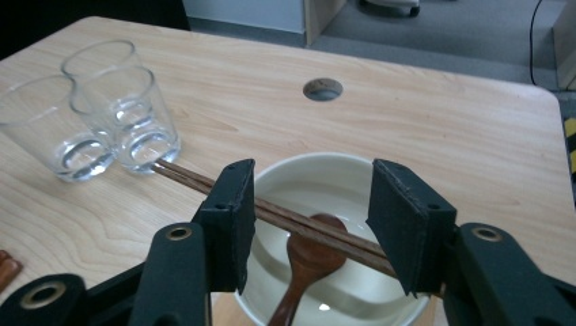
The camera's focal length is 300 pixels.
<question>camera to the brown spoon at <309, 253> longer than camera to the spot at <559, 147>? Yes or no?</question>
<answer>no</answer>
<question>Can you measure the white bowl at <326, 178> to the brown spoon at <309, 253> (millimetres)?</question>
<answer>55 mm</answer>
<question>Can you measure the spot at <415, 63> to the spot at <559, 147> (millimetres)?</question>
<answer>1254 mm</answer>
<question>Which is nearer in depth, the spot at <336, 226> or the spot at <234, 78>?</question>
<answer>the spot at <336, 226></answer>
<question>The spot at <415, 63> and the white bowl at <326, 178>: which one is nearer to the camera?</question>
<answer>the white bowl at <326, 178></answer>
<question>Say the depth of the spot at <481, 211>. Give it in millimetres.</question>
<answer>242 mm</answer>
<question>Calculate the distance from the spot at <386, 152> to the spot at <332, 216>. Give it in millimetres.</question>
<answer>105 mm</answer>
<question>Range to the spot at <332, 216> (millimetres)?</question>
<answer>226 mm</answer>
